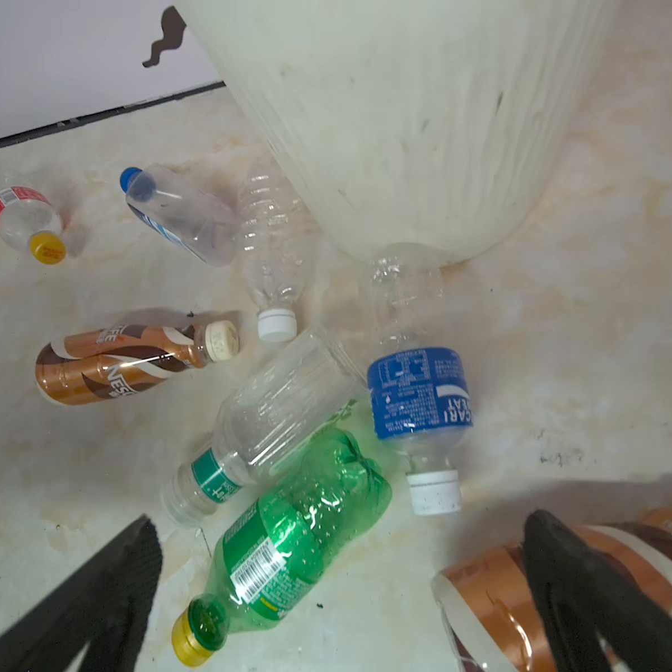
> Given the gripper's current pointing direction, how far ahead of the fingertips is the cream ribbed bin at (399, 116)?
Around 13.1 centimetres
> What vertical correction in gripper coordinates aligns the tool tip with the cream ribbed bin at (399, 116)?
Up 9.0 centimetres
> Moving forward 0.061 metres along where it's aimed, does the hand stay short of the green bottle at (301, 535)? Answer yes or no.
Yes
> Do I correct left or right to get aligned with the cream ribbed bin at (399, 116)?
Right
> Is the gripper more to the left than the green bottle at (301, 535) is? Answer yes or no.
No
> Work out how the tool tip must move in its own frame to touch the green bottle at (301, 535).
Left 2.6 centimetres, down 12.2 centimetres, forward 8.8 centimetres
